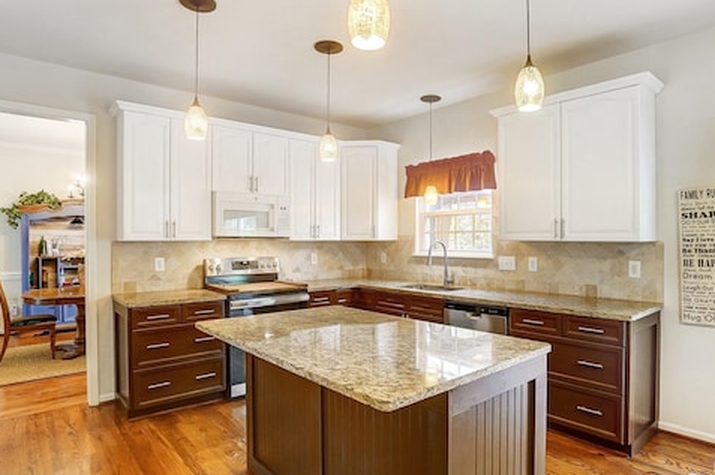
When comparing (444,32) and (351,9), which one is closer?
(351,9)

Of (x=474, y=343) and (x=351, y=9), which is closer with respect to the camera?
(x=351, y=9)

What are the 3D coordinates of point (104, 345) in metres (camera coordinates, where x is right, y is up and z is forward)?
(-2.01, -0.86, 3.77)

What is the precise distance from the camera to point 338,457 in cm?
190

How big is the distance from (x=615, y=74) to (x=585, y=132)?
0.58 meters

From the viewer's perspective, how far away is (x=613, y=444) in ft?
8.80

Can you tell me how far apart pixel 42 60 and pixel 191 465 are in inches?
120

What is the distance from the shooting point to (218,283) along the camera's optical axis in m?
4.19

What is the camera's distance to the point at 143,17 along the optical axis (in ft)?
9.02

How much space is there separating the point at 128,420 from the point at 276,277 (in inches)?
67.9

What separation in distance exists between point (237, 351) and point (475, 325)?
1.92 meters

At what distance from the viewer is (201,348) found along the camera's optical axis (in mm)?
3651

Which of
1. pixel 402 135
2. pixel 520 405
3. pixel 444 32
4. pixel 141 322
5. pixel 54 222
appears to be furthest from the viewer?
pixel 54 222

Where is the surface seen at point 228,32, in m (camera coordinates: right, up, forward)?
(-0.81, 1.31, 2.93)

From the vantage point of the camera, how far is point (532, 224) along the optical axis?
130 inches

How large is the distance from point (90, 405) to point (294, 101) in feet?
10.1

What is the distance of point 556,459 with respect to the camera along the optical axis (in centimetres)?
262

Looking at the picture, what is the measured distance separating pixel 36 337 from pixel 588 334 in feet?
21.9

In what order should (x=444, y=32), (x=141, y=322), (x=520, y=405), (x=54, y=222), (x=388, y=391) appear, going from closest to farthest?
(x=388, y=391)
(x=520, y=405)
(x=444, y=32)
(x=141, y=322)
(x=54, y=222)

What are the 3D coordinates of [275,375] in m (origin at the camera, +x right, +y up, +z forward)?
(-0.40, -0.68, 2.28)

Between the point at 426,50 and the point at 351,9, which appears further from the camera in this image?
the point at 426,50

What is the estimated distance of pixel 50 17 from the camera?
2.78 m

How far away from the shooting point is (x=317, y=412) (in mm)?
1985
